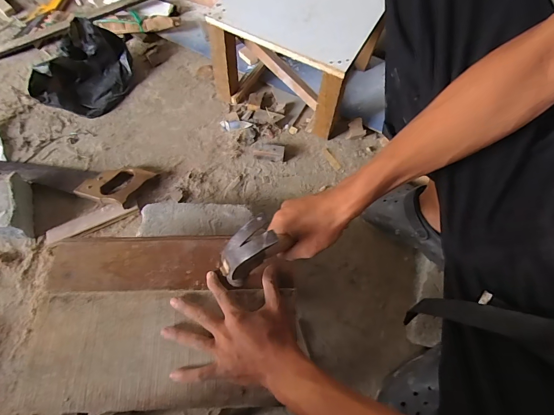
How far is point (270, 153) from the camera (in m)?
0.71
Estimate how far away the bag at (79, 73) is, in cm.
75.4
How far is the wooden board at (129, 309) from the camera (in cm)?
44.0
